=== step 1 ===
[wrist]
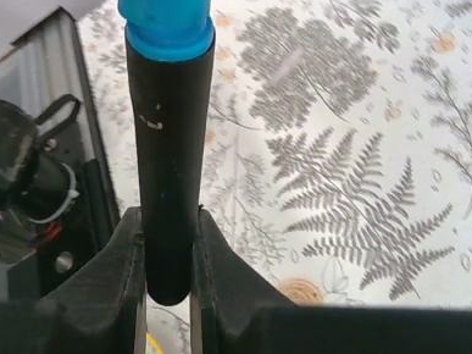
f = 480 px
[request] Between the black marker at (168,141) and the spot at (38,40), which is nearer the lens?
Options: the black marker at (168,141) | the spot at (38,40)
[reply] the black marker at (168,141)
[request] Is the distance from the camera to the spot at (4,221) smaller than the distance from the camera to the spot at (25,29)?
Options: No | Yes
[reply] Yes
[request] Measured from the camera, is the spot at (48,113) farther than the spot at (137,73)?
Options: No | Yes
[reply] Yes
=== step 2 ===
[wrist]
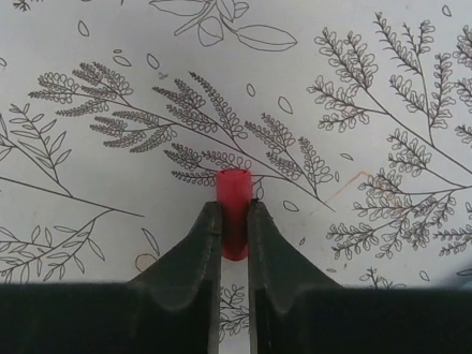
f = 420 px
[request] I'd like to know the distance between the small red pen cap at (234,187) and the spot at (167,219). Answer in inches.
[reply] 1.1 inches
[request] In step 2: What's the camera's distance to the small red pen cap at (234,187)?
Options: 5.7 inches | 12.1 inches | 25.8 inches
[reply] 5.7 inches
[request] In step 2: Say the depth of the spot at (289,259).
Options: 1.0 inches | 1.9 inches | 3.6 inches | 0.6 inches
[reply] 3.6 inches
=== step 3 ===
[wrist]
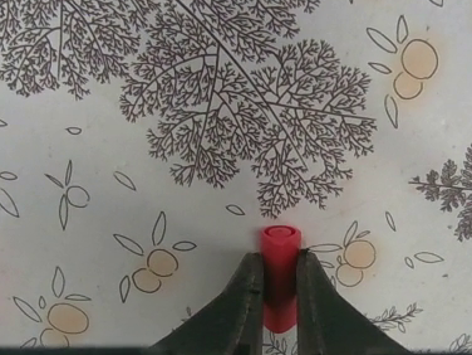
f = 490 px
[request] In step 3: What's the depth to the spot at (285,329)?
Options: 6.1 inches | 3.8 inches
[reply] 6.1 inches
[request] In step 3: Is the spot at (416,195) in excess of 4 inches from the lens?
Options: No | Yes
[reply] Yes
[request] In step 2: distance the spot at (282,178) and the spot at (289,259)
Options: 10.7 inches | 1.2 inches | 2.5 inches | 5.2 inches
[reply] 2.5 inches
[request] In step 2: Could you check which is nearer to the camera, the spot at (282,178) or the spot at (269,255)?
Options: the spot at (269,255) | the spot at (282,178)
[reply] the spot at (269,255)
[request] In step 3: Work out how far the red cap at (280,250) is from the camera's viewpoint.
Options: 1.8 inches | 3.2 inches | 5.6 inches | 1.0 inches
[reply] 5.6 inches
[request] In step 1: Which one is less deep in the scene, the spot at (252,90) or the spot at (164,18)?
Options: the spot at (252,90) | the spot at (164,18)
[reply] the spot at (164,18)
